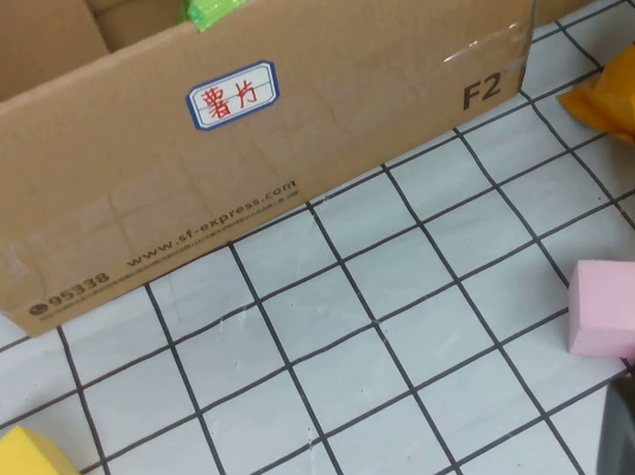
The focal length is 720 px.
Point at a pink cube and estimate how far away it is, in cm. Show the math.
Location: (614, 305)
Edge pixels: (615, 356), (617, 261)
Apparent span = sqrt((617 - 615)**2 + (356 - 261)**2) = 95 px
Physical span ~ 4.6 cm
Distance from the camera = focal length * physical span / apparent span = 720 * 4.6 / 95 = 34.9 cm
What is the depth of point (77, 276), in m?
0.351
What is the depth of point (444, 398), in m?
0.353
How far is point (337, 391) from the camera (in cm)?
35.8
